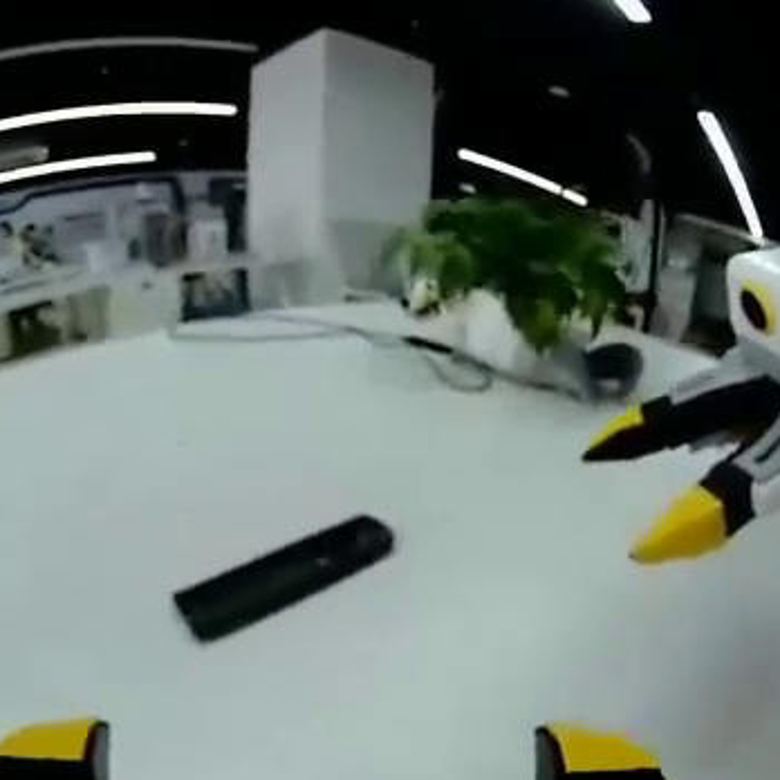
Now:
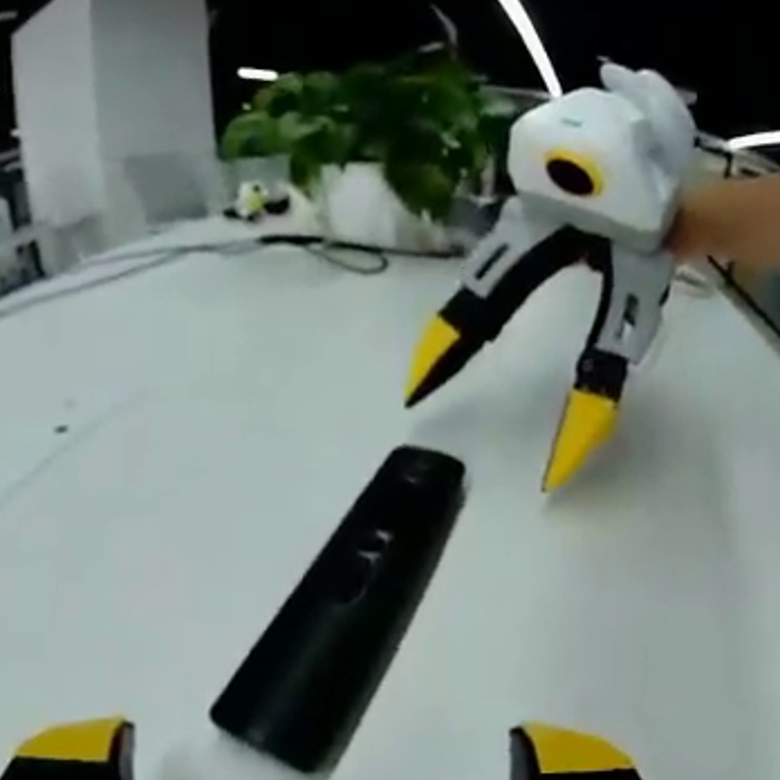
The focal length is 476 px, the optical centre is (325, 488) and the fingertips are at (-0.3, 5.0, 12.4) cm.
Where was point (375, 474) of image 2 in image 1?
[342, 528]
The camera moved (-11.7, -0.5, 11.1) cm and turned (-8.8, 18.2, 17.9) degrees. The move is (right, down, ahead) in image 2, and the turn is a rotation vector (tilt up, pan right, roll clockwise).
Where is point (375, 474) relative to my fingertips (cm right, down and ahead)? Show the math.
Same point in image 1: (342, 528)
Lens distortion: small
Without the rotation = (342, 528) rotated by (8.8, -18.2, -17.9) degrees = (190, 472)
Disparity in x = 190 - 375 = -185 px
Pixels from centre = 190 - 325 = -135 px
Depth = (focal length * move right - pixels from centre * move ahead) / disparity = (476 * (-11.7) - (-135) * 11.1) / (-185) = (-5569.2 - (-1498.5)) / (-185) = -4070.7 / (-185) = 22.0 cm
Right of the camera = (x - centre x) * depth / focal length = (375 - 325) * 22.0 / 476 = 2.3 cm
Down from the camera = (y - centre y) * depth / focal length = (474 - 488) * 22.0 / 476 = -0.6 cm
From the fingertips = (right, down, depth) - fingertips = (2.3, -0.6, 22.0) - (-0.3, 5.0, 12.4) = (2.6, -5.6, 9.6) cm
Between the fingers? no
